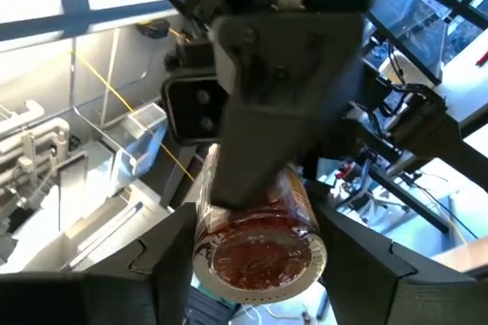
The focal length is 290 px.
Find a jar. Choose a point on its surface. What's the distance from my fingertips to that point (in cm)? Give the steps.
Where the fingertips would meet: pixel (254, 216), depth ~ 11.0 cm
Jar: pixel (258, 262), depth ~ 8.9 cm
Forward = object depth - fingertip depth = 8.9 - 11.0 = -2.1 cm
Right of the fingertips ~ 0.0 cm
Down from the fingertips ~ 1.1 cm
Distance = sqrt(forward**2 + right**2 + down**2) = sqrt((-2.1)**2 + 0.0**2 + 1.1**2) = 2.4 cm
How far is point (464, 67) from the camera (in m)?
1.089
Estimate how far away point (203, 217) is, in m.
0.091
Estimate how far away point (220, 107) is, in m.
0.185
